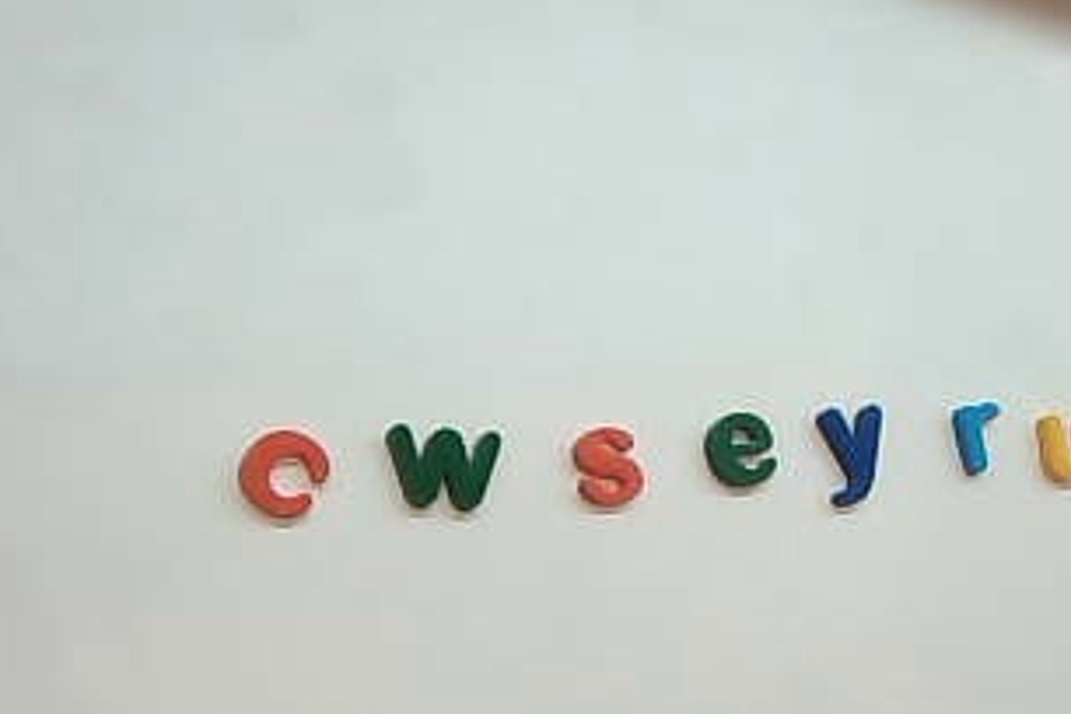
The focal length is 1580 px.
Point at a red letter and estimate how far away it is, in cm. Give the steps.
Position in the image: (281, 446)
Edges: (263, 510), (301, 435)
Size in the image = sqrt((301 - 263)^2 + (510 - 435)^2) = 84 px
Real size ≈ 2.4 cm
Depth = focal length * real size / size in the image = 1580 * 2.4 / 84 = 45.1 cm
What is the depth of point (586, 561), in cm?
47.6
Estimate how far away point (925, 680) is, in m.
0.517
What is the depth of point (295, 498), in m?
0.440
